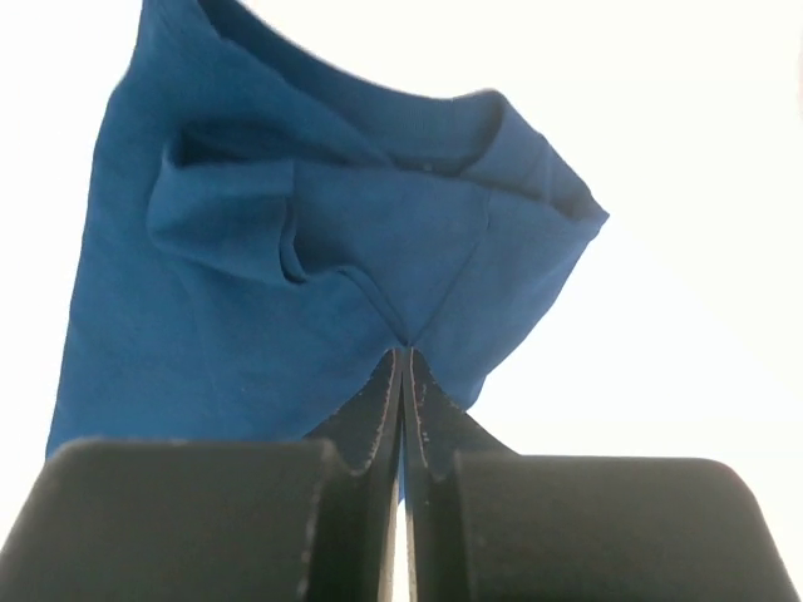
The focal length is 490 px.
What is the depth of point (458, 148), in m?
0.206
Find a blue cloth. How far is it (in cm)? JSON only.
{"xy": [296, 218], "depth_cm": 20.4}
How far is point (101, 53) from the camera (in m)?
0.191
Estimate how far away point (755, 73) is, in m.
0.215
